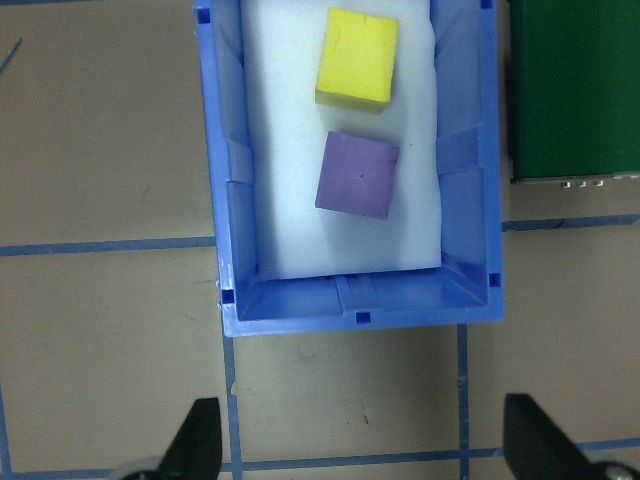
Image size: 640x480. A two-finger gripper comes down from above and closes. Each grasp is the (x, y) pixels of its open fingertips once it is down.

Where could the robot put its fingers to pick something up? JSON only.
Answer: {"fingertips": [[308, 169], [400, 186]]}

